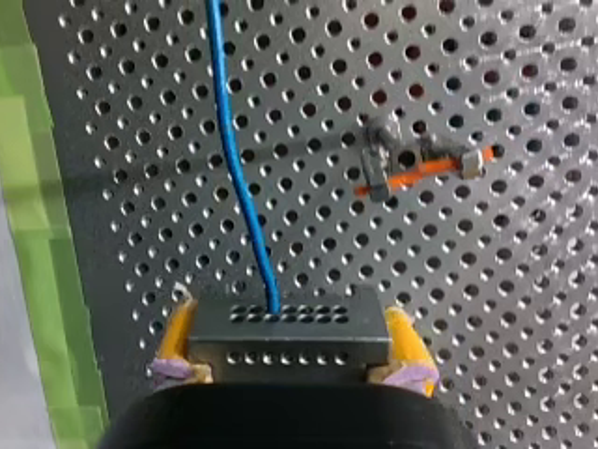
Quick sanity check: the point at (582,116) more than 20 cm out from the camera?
Yes.

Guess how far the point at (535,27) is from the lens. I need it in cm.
30.7 cm.

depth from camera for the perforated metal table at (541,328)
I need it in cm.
34.5 cm.

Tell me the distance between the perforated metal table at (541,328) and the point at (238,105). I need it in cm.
22.5 cm.

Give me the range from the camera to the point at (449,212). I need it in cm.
33.6 cm.

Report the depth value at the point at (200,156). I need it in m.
0.336 m.

